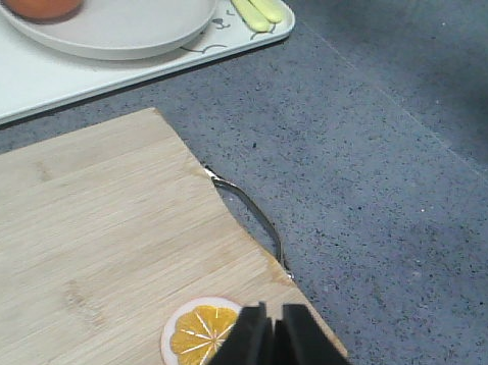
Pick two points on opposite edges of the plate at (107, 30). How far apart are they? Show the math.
True size ≈ 14.9 cm
Opposite edges: (18, 30), (202, 30)
Size in pixels = 202 - 18 = 184 px
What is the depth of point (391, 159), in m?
0.430
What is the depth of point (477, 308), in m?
0.358
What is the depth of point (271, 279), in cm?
32.1
